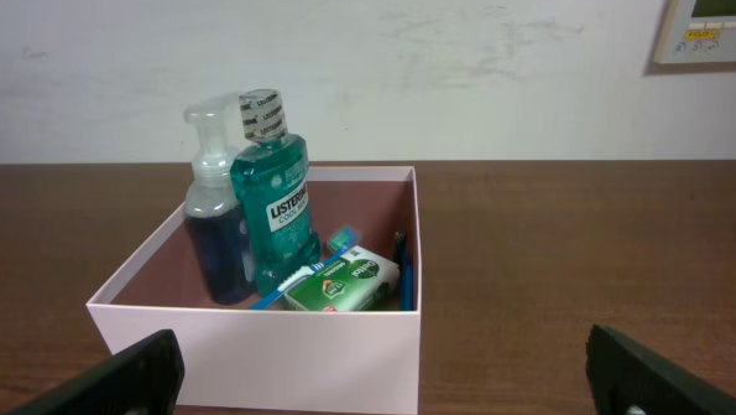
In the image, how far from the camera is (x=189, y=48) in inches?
22.32

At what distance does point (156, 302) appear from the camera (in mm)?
292

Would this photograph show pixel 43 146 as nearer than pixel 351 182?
No

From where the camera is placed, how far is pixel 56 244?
45.7 cm

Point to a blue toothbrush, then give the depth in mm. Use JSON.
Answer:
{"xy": [306, 270], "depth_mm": 352}

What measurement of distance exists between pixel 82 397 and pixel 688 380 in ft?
0.332

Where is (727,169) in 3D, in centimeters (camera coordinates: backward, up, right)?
(-55.7, 5.5, 51.2)

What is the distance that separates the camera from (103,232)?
18.76 inches

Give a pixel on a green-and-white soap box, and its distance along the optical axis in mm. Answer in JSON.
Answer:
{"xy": [343, 280], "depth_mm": 338}

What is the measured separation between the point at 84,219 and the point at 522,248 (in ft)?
1.722

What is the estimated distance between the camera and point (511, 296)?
0.353 meters

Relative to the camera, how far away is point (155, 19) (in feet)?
1.803

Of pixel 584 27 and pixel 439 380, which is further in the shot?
pixel 584 27

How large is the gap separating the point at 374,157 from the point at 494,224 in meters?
0.240

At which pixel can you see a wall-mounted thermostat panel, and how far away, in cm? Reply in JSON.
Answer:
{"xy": [714, 21], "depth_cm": 48.3}

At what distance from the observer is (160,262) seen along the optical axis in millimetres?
297

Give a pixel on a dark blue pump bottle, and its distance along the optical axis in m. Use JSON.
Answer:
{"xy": [214, 232], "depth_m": 0.319}

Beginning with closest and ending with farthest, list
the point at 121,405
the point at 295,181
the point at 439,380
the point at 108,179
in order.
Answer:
the point at 121,405 < the point at 439,380 < the point at 295,181 < the point at 108,179

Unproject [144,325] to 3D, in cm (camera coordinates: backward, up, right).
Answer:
(-23.2, -6.8, -12.9)

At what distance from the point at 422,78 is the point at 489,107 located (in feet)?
0.347

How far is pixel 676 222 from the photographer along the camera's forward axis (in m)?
0.445

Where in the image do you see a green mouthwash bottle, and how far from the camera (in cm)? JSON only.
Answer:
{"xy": [275, 198], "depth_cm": 31.4}
